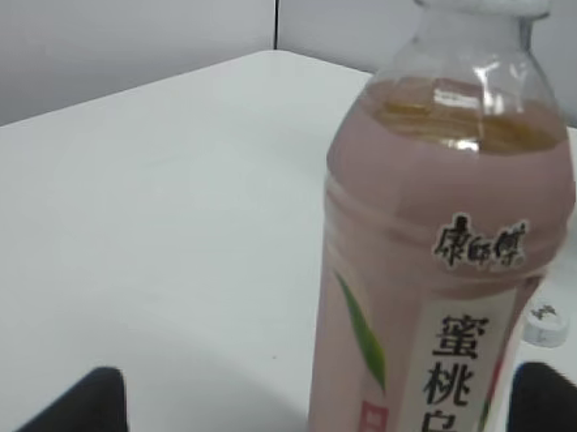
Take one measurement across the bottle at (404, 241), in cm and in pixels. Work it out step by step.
True size ≈ 5.8 cm
Endpoints: (322, 235), (557, 254)
Size in the image = √((557 − 322)² + (254 − 235)²) = 236 px
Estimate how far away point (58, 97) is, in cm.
69.5
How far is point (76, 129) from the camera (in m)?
0.567
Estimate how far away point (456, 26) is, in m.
0.141
